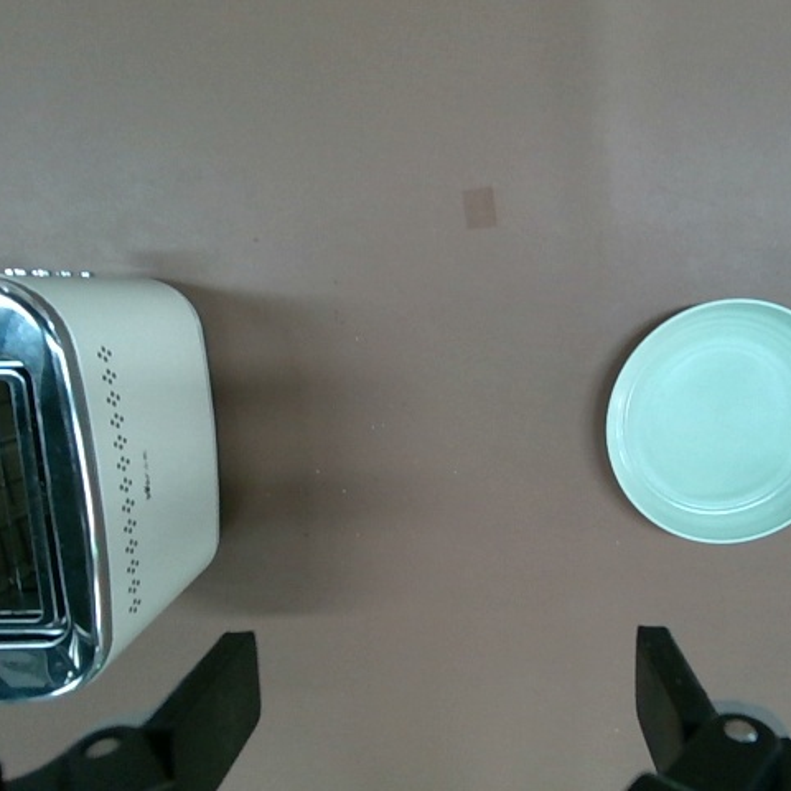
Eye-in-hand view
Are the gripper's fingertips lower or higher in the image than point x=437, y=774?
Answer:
higher
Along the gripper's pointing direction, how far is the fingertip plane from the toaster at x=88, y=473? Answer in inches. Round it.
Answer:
about 7 in
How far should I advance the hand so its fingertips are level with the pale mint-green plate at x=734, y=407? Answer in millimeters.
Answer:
about 360 mm
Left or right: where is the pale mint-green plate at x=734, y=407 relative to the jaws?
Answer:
right
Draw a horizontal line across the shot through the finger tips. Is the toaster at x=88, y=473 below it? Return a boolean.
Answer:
false
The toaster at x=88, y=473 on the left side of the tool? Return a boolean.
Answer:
true
